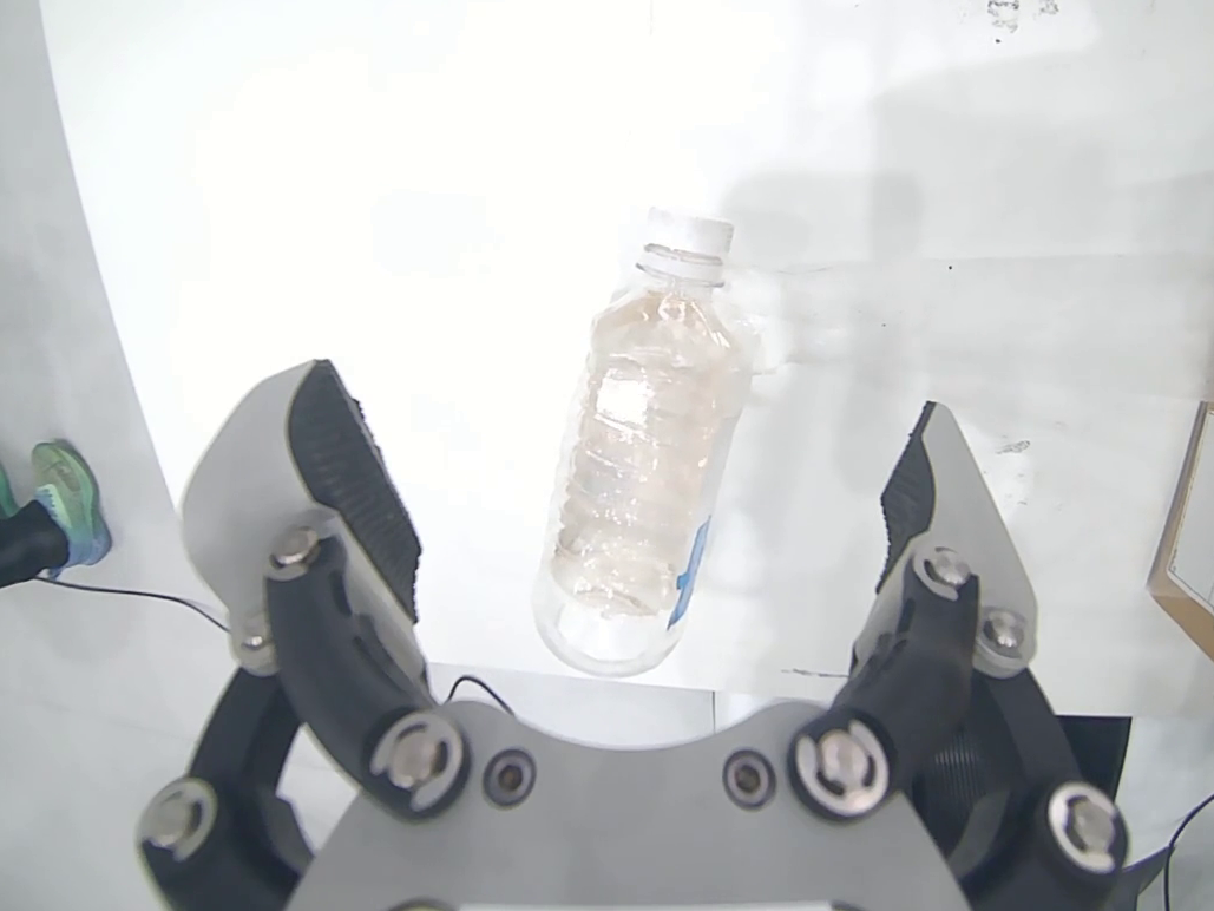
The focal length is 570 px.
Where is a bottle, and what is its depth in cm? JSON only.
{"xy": [669, 377], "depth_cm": 19.7}
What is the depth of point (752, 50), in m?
0.201
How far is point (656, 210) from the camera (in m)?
0.223
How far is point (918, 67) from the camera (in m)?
0.195
